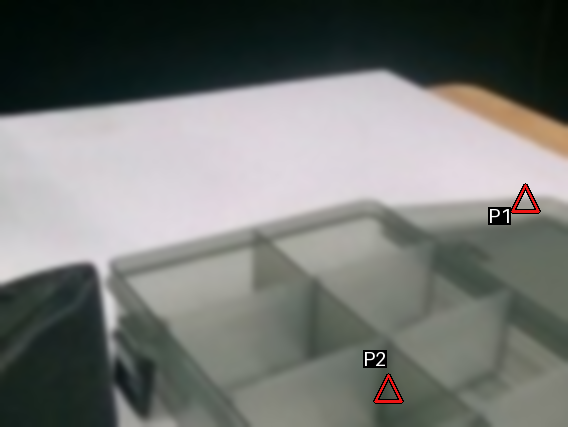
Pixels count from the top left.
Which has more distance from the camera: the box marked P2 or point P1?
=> Point P1
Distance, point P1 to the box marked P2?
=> About 202 mm
